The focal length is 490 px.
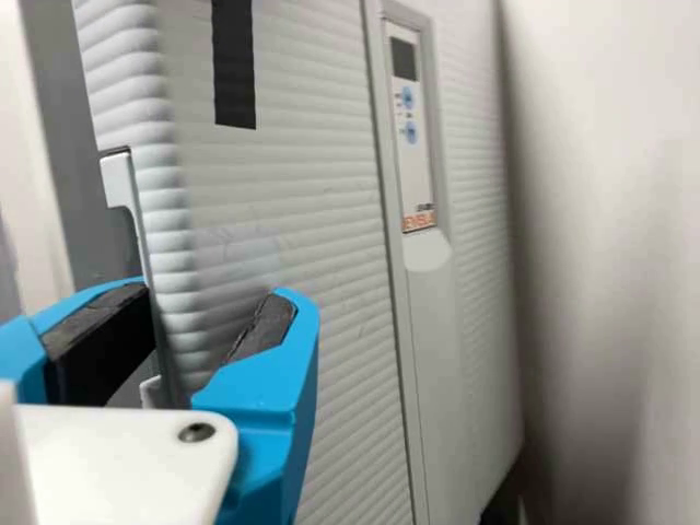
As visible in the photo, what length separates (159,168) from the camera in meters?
0.112

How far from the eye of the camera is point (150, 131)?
0.111m
